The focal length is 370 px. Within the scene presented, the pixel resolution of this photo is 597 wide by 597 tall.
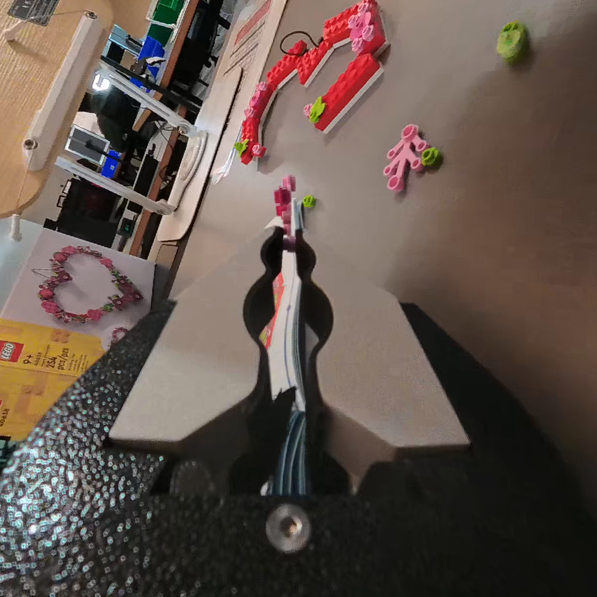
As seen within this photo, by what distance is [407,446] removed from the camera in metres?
0.067

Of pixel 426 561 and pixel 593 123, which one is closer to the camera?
pixel 426 561

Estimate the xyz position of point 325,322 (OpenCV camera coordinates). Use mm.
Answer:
(7, 6, 96)

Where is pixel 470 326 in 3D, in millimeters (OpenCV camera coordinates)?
(54, 8, 121)

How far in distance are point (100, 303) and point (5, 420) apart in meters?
0.145

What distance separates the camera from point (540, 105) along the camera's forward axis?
119 mm

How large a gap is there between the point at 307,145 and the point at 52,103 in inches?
11.51

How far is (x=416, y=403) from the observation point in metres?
0.074

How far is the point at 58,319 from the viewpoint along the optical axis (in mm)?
377

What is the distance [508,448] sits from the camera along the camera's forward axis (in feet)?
0.220

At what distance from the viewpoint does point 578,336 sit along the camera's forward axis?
9.7cm

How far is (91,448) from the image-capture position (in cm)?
6.4

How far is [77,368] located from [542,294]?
38.6cm

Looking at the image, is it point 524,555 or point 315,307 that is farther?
point 315,307

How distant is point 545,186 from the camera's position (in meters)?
0.112

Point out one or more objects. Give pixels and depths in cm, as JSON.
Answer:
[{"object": "grey table", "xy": [561, 257], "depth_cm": 10.5}]

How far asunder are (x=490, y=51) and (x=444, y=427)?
14.7cm
